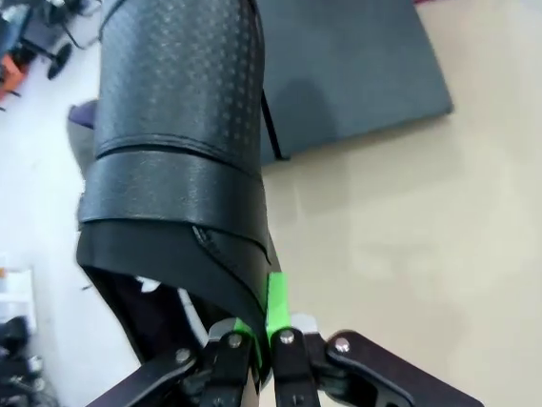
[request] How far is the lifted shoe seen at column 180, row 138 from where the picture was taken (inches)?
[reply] It's 4.0 inches away.
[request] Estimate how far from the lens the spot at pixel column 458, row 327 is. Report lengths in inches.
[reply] Close to 13.9 inches.
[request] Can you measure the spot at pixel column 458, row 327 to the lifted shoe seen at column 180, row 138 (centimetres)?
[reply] Approximately 39.3 centimetres.
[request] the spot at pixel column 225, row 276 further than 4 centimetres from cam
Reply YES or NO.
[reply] YES
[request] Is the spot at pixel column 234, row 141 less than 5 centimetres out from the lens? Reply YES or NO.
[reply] NO
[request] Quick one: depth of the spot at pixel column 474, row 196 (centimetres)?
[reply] Roughly 37.4 centimetres.
